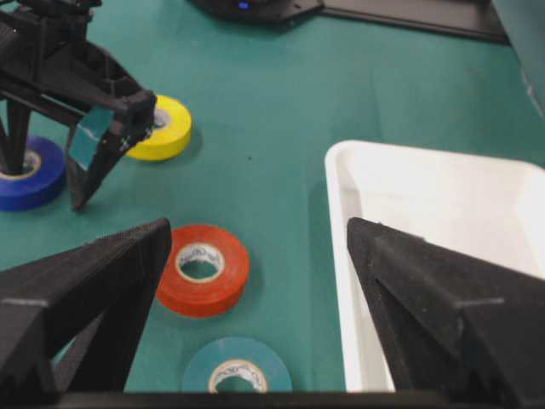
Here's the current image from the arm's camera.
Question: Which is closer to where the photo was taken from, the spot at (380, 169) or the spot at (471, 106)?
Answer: The spot at (380, 169)

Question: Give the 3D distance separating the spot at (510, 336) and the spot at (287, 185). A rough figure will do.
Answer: 0.41 meters

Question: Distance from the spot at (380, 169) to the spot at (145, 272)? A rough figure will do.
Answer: 0.38 meters

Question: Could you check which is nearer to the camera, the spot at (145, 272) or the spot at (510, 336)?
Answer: The spot at (510, 336)

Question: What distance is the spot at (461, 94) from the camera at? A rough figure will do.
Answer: 0.63 meters

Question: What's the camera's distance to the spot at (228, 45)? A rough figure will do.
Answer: 0.61 meters

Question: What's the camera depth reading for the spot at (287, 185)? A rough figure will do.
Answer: 0.49 meters

